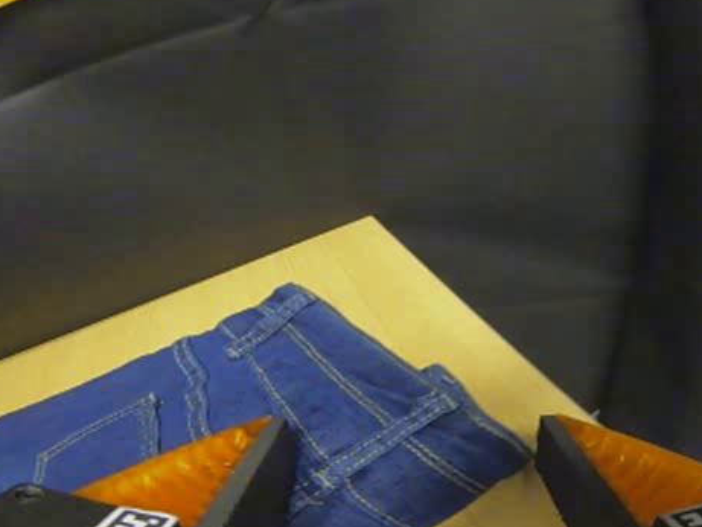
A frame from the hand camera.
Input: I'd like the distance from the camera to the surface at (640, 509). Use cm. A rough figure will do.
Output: 7cm
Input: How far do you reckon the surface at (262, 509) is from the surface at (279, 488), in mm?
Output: 22mm
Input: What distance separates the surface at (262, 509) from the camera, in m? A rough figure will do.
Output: 0.11m
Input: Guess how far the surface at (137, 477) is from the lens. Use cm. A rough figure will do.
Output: 10cm
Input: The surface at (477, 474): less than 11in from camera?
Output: yes
